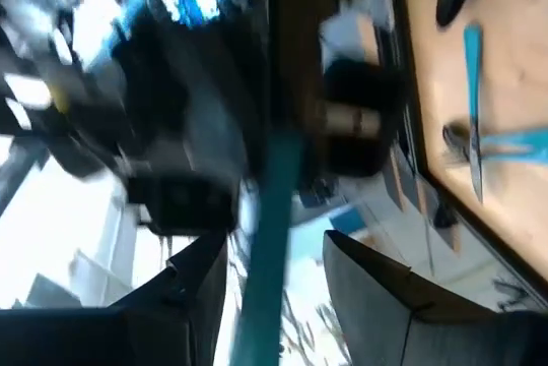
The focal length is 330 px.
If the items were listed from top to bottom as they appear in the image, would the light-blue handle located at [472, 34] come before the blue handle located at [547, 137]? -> yes
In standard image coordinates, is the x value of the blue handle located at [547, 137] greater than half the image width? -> yes
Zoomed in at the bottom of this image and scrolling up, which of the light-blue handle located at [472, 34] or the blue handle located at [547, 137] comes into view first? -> the blue handle
